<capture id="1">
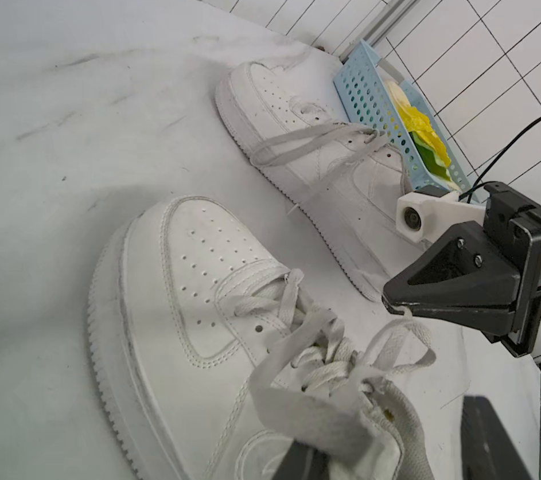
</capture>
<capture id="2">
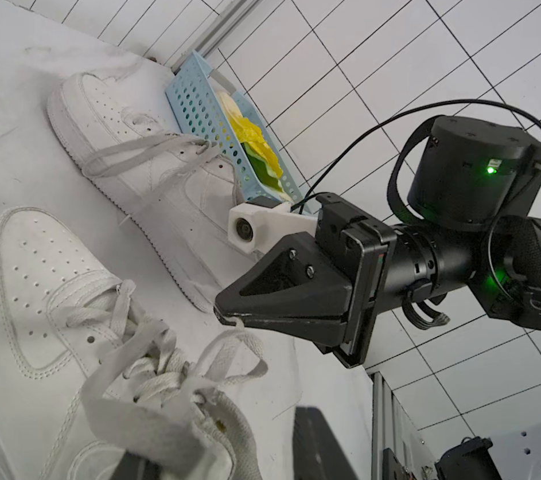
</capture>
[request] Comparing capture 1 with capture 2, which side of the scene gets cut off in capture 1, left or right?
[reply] right
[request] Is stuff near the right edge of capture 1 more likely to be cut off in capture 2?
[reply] no
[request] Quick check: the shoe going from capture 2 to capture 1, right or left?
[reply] right
